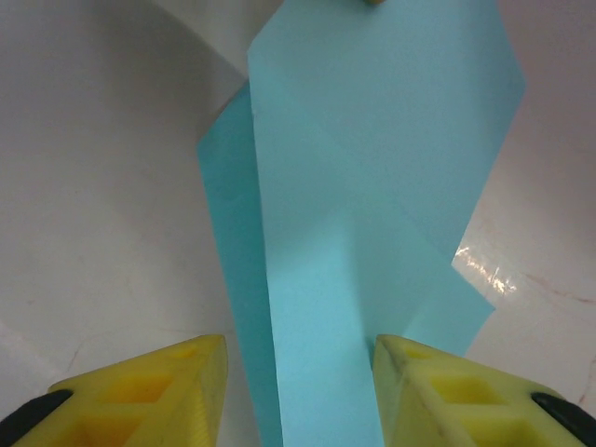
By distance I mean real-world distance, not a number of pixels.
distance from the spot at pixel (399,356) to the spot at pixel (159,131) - 4 in.
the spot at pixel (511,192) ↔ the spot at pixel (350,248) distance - 3 in.
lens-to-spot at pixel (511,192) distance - 6 in.
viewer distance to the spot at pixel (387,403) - 3 in.
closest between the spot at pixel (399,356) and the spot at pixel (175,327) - The spot at pixel (399,356).
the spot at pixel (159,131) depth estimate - 5 in.
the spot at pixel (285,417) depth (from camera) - 4 in.
